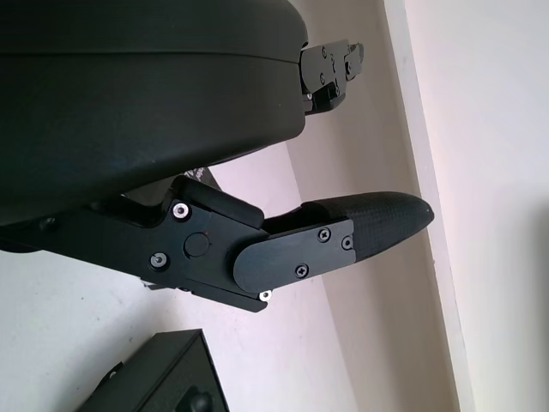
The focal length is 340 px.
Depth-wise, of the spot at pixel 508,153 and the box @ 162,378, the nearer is the box @ 162,378.
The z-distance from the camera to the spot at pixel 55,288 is 11 cm.
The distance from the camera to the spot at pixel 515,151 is 30 cm.
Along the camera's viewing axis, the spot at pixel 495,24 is 27 cm out.
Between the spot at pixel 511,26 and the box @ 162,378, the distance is 34 cm.
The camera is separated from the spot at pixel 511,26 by 27 cm.
